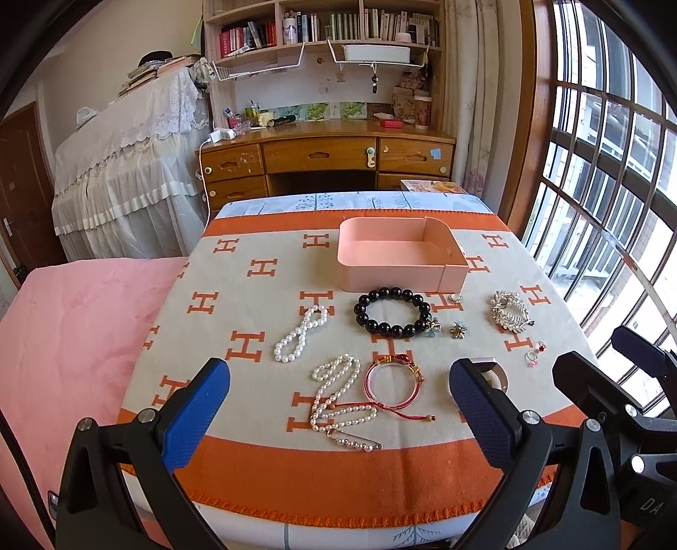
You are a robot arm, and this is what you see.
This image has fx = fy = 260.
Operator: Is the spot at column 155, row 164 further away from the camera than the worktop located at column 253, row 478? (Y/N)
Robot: Y
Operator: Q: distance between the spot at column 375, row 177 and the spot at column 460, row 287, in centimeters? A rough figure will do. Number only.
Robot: 89
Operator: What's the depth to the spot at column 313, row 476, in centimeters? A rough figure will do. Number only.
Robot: 19
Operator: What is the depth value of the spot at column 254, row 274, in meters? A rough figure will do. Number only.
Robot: 0.40
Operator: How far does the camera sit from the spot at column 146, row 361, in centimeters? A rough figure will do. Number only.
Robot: 28
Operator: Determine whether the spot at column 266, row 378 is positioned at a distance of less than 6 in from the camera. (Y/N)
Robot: N
